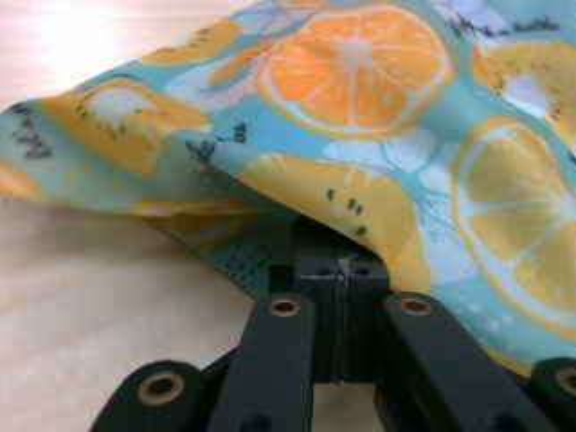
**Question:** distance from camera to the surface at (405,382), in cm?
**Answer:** 6.4 centimeters.

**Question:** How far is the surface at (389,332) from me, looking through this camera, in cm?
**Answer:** 7.0 centimeters.

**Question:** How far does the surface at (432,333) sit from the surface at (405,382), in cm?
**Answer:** 0.9 centimeters.

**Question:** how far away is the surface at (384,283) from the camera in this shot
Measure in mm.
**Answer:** 80 millimeters.

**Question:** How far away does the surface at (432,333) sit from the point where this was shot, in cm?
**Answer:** 6.6 centimeters.

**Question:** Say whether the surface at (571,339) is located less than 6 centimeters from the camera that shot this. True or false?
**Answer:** False.

